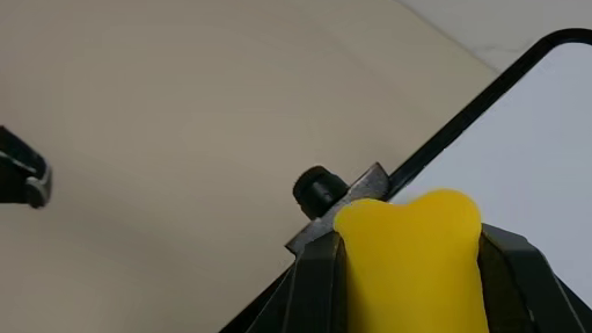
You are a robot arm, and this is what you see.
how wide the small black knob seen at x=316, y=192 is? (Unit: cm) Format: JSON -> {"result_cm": 1.3}
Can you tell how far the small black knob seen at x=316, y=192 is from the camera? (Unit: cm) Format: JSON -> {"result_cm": 12.4}
